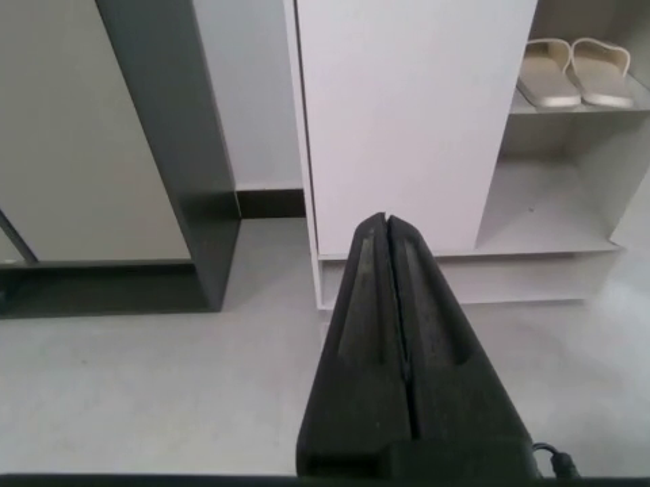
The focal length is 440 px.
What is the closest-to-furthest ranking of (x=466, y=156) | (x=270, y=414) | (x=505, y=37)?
(x=505, y=37)
(x=466, y=156)
(x=270, y=414)

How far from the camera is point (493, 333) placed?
2.518 ft

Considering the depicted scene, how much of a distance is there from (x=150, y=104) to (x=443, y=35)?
36.2cm

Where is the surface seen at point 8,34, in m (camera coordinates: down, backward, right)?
(-0.219, -0.483, -0.330)

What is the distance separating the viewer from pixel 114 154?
1.919 feet

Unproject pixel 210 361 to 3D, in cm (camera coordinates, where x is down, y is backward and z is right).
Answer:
(19.9, -75.2, -19.1)

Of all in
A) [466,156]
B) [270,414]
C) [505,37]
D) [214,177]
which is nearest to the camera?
[505,37]

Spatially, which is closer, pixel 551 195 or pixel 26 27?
pixel 26 27

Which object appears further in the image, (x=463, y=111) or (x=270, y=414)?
(x=270, y=414)

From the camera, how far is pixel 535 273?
0.779 m

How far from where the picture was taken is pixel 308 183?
0.608 metres

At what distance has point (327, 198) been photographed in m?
0.628

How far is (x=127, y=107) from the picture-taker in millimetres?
540

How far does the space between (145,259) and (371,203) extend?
1.218 feet

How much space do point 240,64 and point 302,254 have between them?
374 millimetres

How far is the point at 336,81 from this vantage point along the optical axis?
51.1cm

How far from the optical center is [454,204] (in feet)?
2.090

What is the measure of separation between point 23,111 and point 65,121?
0.149 feet

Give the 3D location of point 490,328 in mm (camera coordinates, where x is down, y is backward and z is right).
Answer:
(152, -777, 298)

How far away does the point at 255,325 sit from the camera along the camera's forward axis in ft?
2.614

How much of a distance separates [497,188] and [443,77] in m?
0.360

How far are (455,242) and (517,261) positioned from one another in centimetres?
18.7

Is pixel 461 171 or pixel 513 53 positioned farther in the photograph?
pixel 461 171
